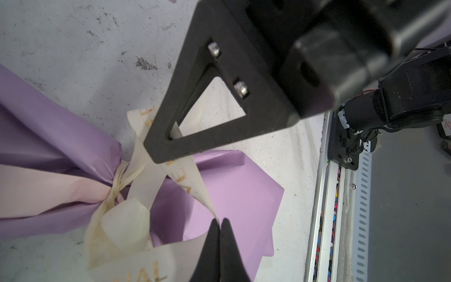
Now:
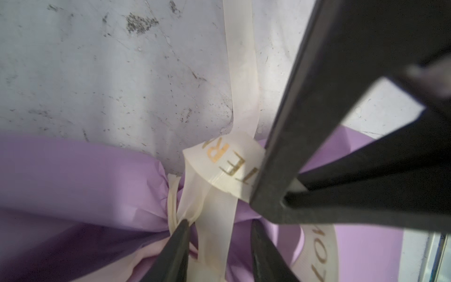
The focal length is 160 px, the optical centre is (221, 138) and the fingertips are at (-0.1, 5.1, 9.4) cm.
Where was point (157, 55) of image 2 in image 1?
[149, 84]
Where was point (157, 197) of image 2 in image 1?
[112, 163]
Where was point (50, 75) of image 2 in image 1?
[62, 64]
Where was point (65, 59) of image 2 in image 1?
[81, 60]
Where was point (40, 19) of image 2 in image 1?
[77, 34]
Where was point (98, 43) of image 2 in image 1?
[111, 62]
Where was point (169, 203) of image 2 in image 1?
[117, 171]
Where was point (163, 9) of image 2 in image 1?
[163, 64]
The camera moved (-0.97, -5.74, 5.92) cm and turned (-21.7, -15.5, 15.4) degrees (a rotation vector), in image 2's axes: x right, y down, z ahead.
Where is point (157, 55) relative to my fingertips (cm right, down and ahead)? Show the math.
Match in image 1: (149, 84)
Lens distortion: small
Without the rotation = (149, 84) rotated by (21.7, 15.5, -15.4) degrees = (167, 33)
Parallax in y = 33 − 55 = -22 px
Pixels from centre = 33 − 138 = -105 px
Depth = (focal length × move down − pixels from centre × move ahead) ÷ parallax = (160 × (-5.74) − (-105) × 5.92) ÷ (-22) = (-918.4 − (-621.6)) ÷ (-22) = -296.8 ÷ (-22) = 13.5 cm
Right of the camera ≈ -5.4 cm
Down from the camera ≈ -6.6 cm
Offset = (right, down, depth) − fingertips = (-5.4, -6.6, 13.5) − (-0.1, 5.1, 9.4) = (-5.3, -11.7, 4.1) cm
Between the fingers? no
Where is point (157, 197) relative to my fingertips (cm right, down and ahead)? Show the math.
Match in image 1: (112, 163)
Lens distortion: small
Without the rotation = (112, 163) rotated by (21.7, 15.5, -15.4) degrees = (169, 122)
Parallax in y = 122 − 197 = -75 px
Pixels from centre = 122 − 138 = -16 px
Depth = (focal length × move down − pixels from centre × move ahead) ÷ parallax = (160 × (-5.74) − (-16) × 5.92) ÷ (-75) = (-918.4 − (-94.72)) ÷ (-75) = -823.68 ÷ (-75) = 11.0 cm
Right of the camera ≈ -4.4 cm
Down from the camera ≈ 3.8 cm
Offset = (right, down, depth) − fingertips = (-4.4, 3.8, 11.0) − (-0.1, 5.1, 9.4) = (-4.3, -1.3, 1.6) cm
Between the fingers? no
